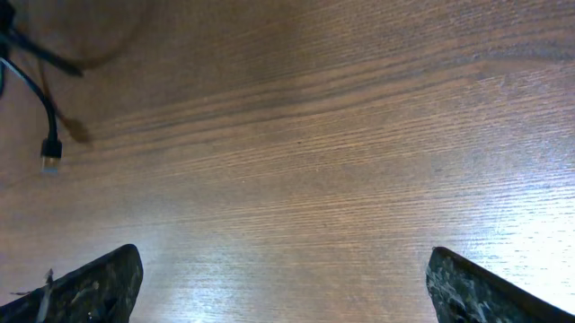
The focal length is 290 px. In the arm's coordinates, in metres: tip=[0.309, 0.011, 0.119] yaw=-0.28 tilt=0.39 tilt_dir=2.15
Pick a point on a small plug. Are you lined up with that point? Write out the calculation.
Small plug: pixel (50, 153)
Where the gripper would land: (337, 178)
Gap right in the picture ≈ -0.296 m
Gap up in the picture ≈ 0.002 m
Picture right, in the arm's axes = (cos(yaw), sin(yaw)) = (cos(-0.28), sin(-0.28)) = (0.961, -0.276)
Picture up, in the arm's axes = (-sin(yaw), cos(yaw)) = (0.276, 0.961)
Move = gap right × picture right + gap up × picture up = -0.296 × (0.961, -0.276) + 0.002 × (0.276, 0.961) = (-0.284, 0.084) m
Goal = tip + move = (0.309, 0.011) + (-0.284, 0.084) = (0.025, 0.095) m
Distance to move = √((-0.284)² + 0.084²) = 0.296 m
Lined up (within 0.02 m)? 0.296 ≥ 0.02, so no
